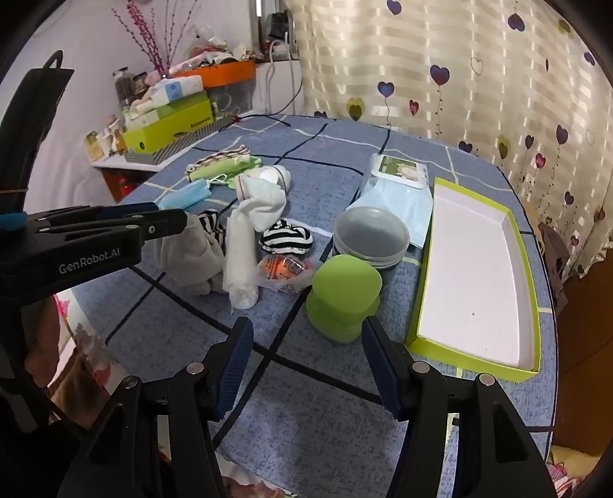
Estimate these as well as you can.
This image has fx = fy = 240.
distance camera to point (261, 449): 13.4 cm
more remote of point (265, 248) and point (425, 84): Point (425, 84)
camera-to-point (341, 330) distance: 17.0 cm
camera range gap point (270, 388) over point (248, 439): 3.0 cm
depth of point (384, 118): 55.2 cm
